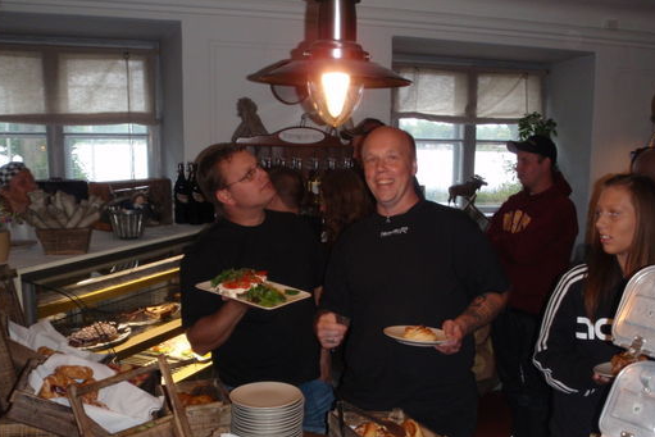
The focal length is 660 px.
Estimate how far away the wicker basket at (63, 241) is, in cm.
270.0
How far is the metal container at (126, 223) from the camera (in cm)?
311.0
